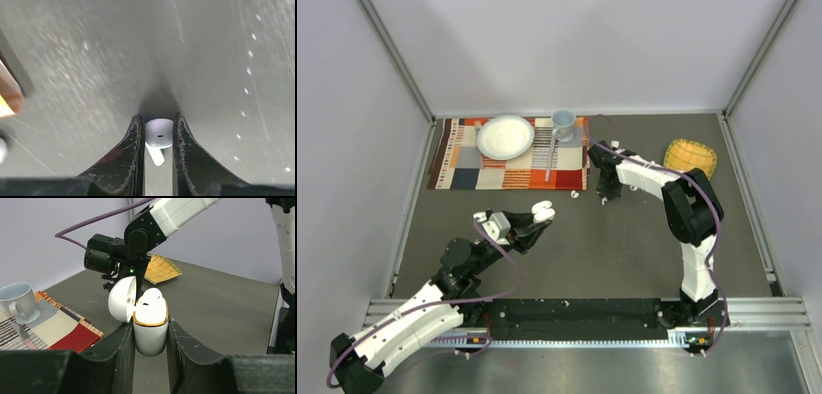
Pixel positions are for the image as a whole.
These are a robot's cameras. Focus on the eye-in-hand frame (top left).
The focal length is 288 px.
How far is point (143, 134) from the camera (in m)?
0.130
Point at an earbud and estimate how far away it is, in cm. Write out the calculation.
Pixel: (159, 133)
Endpoints: (145, 142), (172, 142)
Span in pixels = 172 - 145 = 27 px
Real span: about 1.0 cm
Distance from the camera = focal length * real span / span in pixels = 288 * 1.0 / 27 = 10.7 cm
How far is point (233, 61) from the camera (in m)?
0.136
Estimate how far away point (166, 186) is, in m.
0.065
